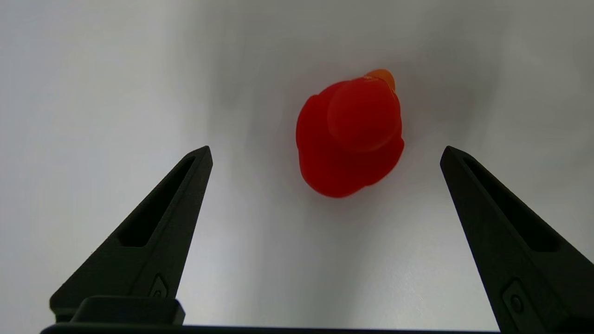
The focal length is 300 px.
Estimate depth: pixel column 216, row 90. 175 millimetres.
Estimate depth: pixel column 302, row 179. 173 millimetres.
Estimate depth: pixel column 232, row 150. 176 millimetres.
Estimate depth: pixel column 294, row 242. 174 millimetres.
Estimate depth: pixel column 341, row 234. 173 millimetres.
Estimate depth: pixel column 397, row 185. 170 millimetres.
